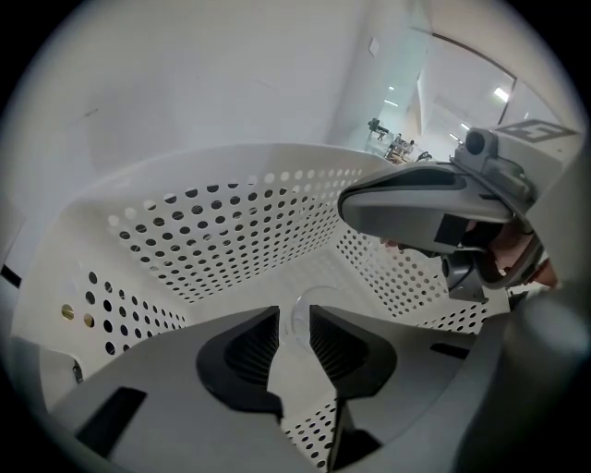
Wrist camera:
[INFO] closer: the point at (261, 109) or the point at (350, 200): point at (350, 200)
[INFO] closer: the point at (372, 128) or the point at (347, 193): point at (347, 193)
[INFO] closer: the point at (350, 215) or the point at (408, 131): point at (350, 215)
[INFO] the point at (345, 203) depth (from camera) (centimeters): 7.8
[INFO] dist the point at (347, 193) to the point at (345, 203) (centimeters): 0.7
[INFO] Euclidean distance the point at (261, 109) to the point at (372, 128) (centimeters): 64.2
